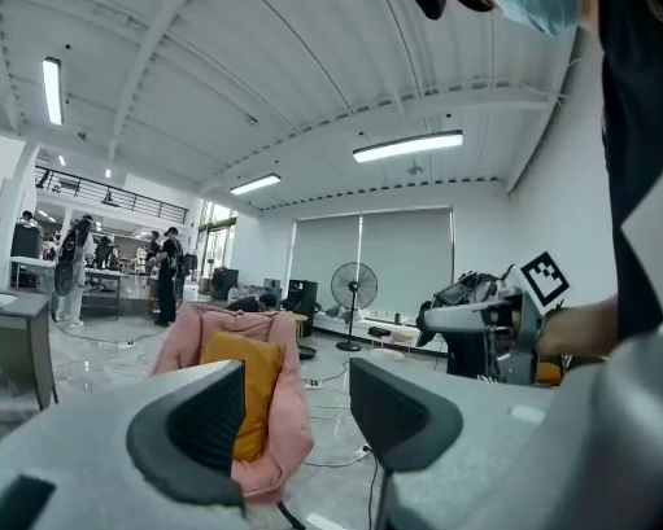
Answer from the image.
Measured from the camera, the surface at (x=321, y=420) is 4 feet away.
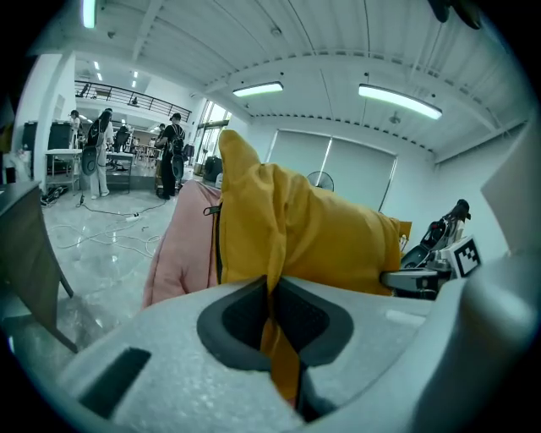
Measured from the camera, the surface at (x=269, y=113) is 11 feet away.
